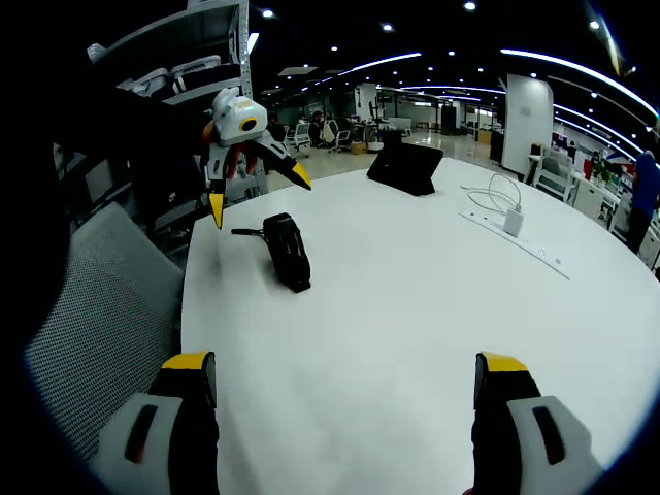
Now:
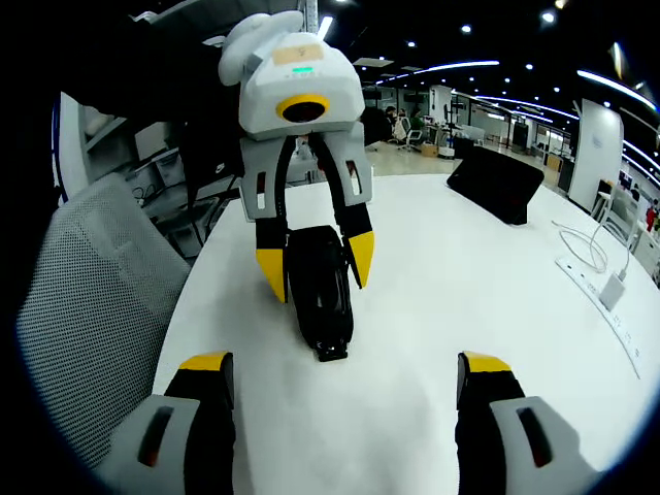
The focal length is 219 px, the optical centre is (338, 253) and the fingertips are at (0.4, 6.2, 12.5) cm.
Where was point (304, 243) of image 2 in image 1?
[272, 222]
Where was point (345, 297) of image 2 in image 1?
[300, 251]
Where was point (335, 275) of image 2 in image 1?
[294, 235]
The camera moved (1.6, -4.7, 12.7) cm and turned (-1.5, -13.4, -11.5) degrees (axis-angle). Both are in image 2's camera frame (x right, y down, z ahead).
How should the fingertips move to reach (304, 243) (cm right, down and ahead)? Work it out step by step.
In image 1: (272, 222)
Lens distortion: too large to triangulate
Estimated depth ≈ 16.0 cm
Right of the camera = (x - centre x) × depth / focal length = (304 - 338) × 16.0 / 219 = -2.5 cm
Down from the camera = (y - centre y) × depth / focal length = (243 - 253) × 16.0 / 219 = -0.7 cm
From the fingertips = (right, down, depth) - fingertips = (-2.5, -0.7, 16.0) - (0.4, 6.2, 12.5) = (-2.9, -6.9, 3.5) cm
If I closed now, would that point be between the fingertips? no
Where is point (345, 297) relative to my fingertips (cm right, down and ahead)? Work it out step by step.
In image 1: (300, 251)
Lens distortion: small
Corrected for the turn = (300, 251) rotated by (1.5, 13.4, 11.5) degrees = (353, 243)
Disparity in y = 243 - 297 = -54 px
Pixels from centre = 243 - 253 = -10 px
Depth = (focal length × move down - pixels from centre × move ahead) / disparity = (219 × (-4.7) - (-10) × 12.7) / (-54) = (-1029.3 - (-127)) / (-54) = -902.3 / (-54) = 16.7 cm
Right of the camera = (x - centre x) × depth / focal length = (345 - 338) × 16.7 / 219 = 0.5 cm
Down from the camera = (y - centre y) × depth / focal length = (297 - 253) × 16.7 / 219 = 3.4 cm
From the fingertips = (right, down, depth) - fingertips = (0.5, 3.4, 16.7) - (0.4, 6.2, 12.5) = (0.1, -2.8, 4.2) cm
If I closed now, would that point be between the fingertips? no
